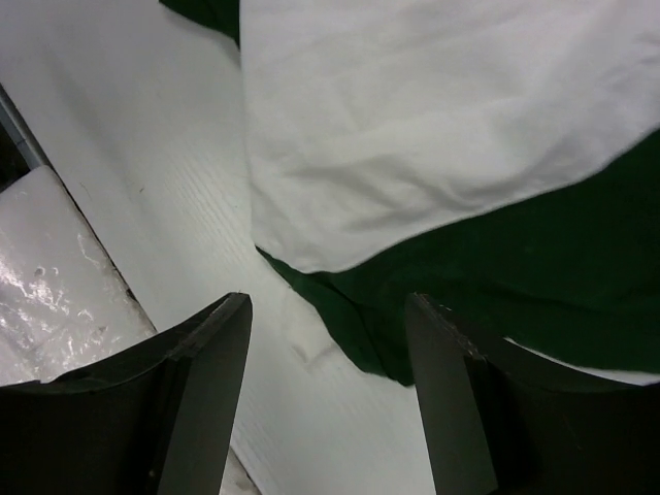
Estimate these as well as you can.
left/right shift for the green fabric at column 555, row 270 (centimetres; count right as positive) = 11
